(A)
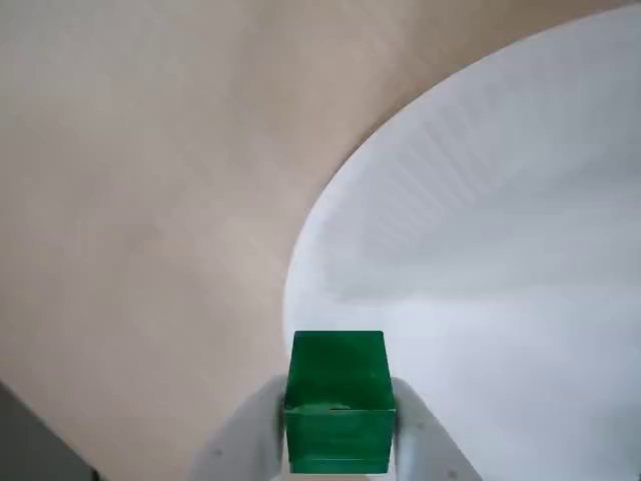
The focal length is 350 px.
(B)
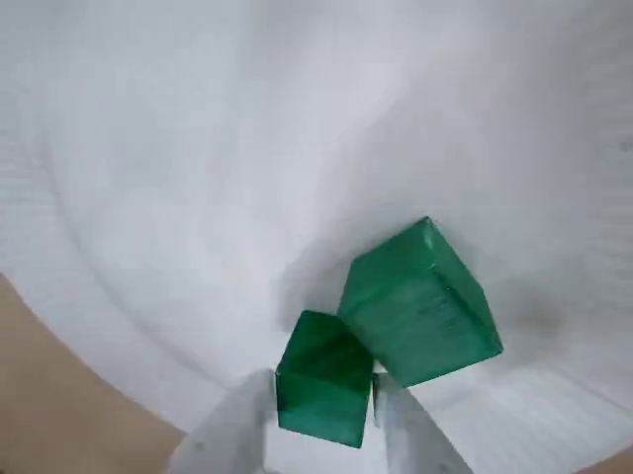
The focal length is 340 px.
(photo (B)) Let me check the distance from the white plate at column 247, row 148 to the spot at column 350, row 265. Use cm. 4.2 cm
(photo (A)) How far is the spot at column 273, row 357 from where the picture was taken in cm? Depth: 18.5 cm.
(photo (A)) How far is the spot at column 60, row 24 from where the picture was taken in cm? Roughly 14.3 cm from the viewpoint.
